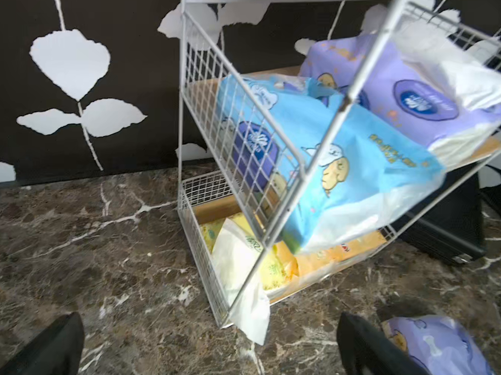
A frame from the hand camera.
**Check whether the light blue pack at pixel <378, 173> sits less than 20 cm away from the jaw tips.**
Yep

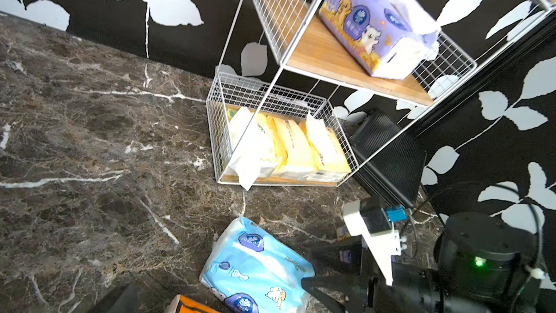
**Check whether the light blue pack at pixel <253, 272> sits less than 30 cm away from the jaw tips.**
Yep

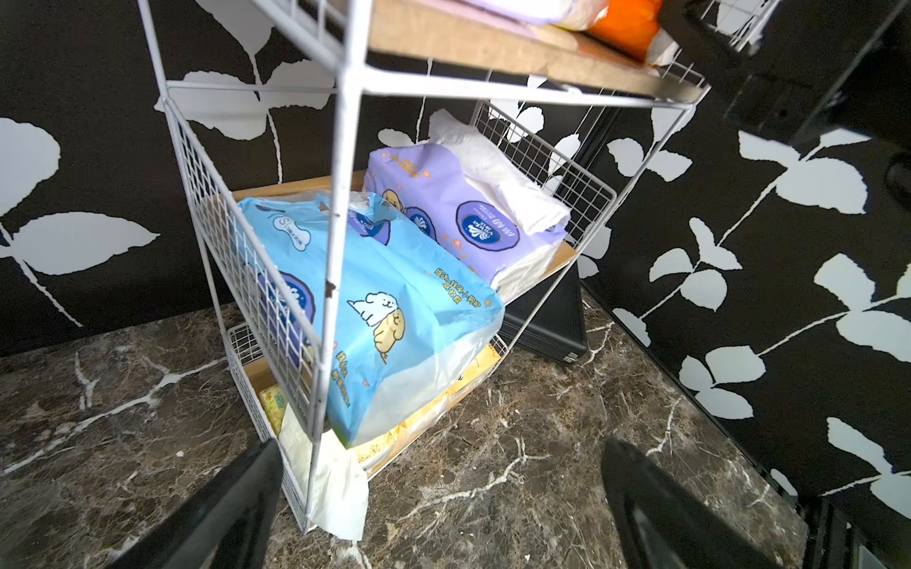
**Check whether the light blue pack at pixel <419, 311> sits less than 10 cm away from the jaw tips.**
Yep

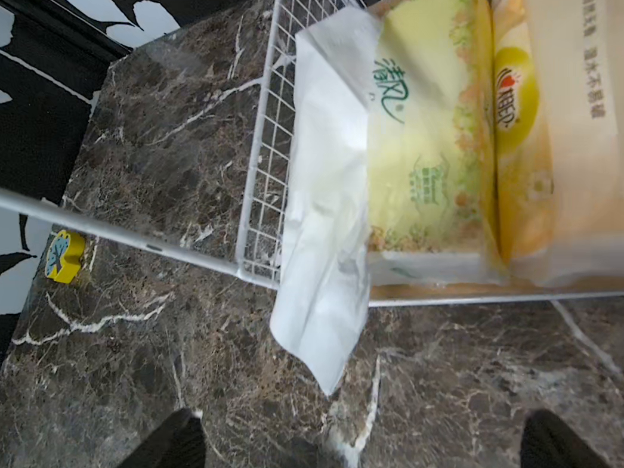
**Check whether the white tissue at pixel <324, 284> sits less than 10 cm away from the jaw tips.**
Yep

